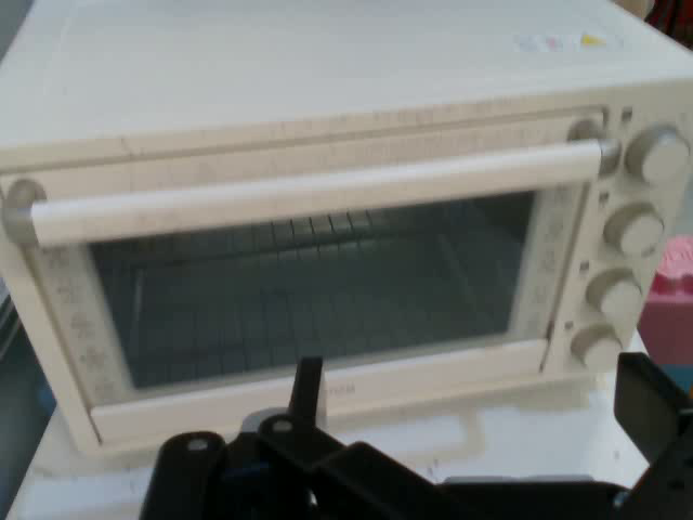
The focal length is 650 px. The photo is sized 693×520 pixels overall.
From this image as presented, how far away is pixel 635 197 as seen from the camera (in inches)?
18.31

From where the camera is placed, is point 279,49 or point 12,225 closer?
point 12,225

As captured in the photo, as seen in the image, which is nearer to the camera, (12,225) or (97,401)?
(12,225)

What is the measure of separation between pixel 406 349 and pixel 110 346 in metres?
0.228

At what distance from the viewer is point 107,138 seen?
392mm

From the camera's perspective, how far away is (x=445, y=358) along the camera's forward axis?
1.757ft

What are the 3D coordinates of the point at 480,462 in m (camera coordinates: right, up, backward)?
(0.105, -0.160, -0.520)

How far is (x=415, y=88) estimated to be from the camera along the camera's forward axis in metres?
0.437

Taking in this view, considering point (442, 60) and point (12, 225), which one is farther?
point (442, 60)

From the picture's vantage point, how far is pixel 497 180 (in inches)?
15.86

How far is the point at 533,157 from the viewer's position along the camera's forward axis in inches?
15.90

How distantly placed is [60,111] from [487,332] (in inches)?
14.06

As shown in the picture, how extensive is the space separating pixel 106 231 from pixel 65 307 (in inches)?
4.05

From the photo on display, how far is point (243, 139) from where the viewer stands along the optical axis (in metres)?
0.410

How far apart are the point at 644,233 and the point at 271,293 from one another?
10.73 inches

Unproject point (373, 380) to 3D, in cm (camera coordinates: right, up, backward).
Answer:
(2.1, -9.8, -52.7)

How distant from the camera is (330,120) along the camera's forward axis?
1.357 feet

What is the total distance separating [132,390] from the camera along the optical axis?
498 mm

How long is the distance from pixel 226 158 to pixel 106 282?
121 millimetres

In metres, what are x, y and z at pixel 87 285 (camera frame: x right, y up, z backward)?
(-0.174, -0.018, -0.442)

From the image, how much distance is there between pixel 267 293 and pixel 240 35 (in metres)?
0.206
